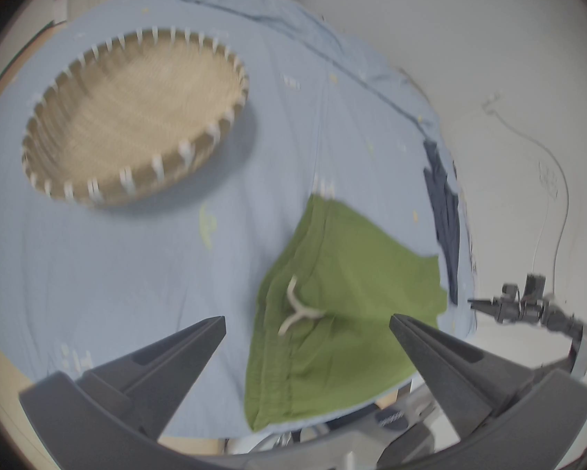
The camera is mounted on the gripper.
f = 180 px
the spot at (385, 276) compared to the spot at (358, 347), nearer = spot at (358, 347)
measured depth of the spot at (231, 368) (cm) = 17.1
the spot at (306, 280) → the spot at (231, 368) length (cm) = 13.7
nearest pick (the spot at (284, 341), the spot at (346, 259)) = spot at (284, 341)
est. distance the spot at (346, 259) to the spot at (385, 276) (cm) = 8.9
